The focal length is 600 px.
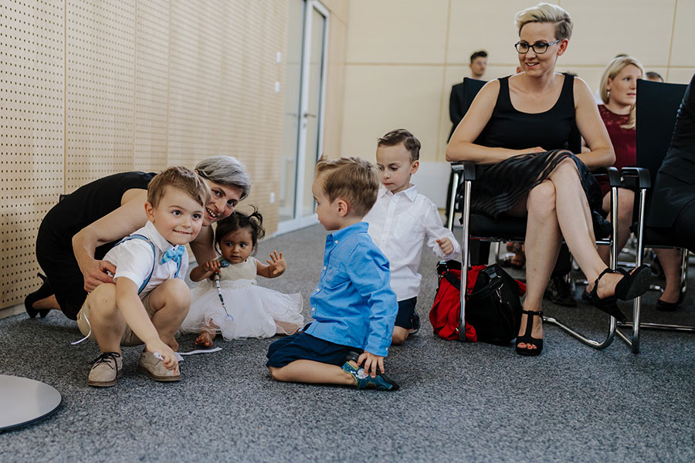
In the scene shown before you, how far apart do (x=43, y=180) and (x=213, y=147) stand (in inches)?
59.3

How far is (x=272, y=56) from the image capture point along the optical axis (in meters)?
4.60

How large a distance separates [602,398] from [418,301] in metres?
1.26

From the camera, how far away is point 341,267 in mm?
1572

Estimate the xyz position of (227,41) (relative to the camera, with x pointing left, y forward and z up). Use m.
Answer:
(0.77, 3.82, 1.22)

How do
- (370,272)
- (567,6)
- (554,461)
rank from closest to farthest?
(554,461), (370,272), (567,6)

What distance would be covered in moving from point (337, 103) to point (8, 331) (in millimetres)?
4967

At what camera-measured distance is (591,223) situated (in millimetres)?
1983

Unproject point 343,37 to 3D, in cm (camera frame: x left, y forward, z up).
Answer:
(5, 650, 212)

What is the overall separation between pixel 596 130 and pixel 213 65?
231cm

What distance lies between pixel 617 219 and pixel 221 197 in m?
1.33

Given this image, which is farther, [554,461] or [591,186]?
[591,186]

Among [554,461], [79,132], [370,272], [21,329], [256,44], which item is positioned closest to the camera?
[554,461]

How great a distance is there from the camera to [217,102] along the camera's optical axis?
3.74 meters

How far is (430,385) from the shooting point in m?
1.67

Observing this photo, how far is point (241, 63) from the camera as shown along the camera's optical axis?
403 centimetres

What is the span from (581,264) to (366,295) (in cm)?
77

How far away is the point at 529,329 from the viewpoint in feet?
6.68

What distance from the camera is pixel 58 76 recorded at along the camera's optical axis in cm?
232

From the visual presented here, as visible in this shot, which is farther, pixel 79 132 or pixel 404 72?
pixel 404 72

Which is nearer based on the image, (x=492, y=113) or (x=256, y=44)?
(x=492, y=113)

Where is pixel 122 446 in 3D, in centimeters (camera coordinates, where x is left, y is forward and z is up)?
(45, 120, -43)

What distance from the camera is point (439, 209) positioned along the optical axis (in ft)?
22.0
